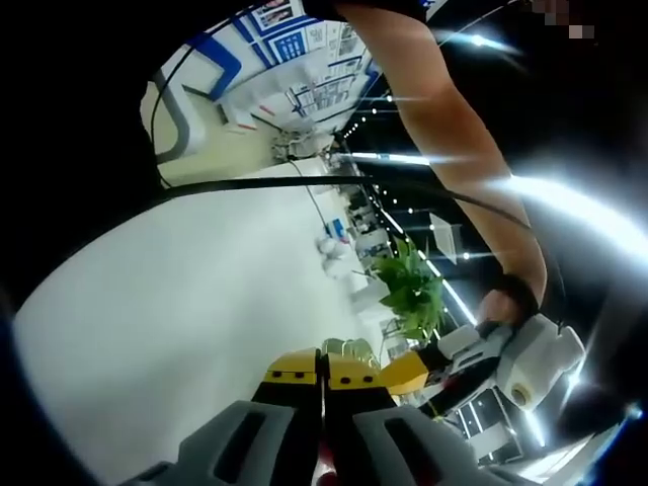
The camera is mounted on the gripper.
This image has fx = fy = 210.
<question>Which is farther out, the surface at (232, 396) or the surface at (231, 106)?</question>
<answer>surface at (231, 106)</answer>
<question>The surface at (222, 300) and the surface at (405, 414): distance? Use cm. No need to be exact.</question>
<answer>15</answer>
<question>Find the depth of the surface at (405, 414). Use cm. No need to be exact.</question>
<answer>5</answer>
